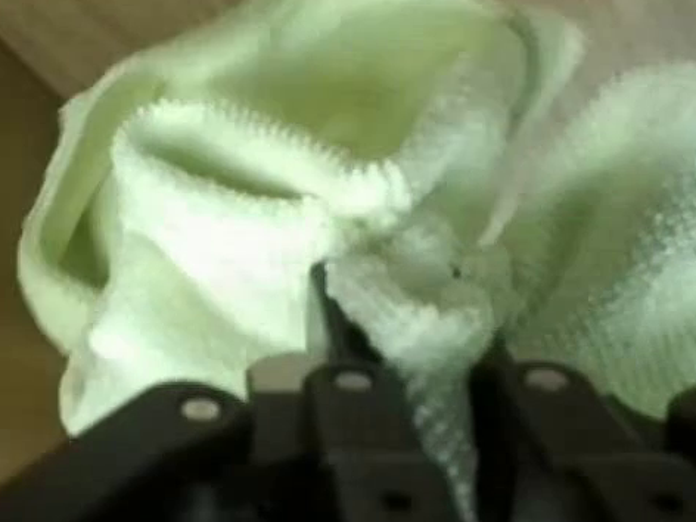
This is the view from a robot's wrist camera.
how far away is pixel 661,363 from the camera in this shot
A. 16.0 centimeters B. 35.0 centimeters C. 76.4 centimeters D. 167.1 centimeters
A
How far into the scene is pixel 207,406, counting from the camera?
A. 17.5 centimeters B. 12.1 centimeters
B
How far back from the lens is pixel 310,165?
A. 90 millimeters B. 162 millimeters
B
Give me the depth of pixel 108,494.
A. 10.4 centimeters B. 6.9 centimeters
A
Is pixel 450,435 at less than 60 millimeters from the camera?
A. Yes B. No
B
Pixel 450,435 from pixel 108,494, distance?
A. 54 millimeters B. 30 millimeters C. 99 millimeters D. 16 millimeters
A
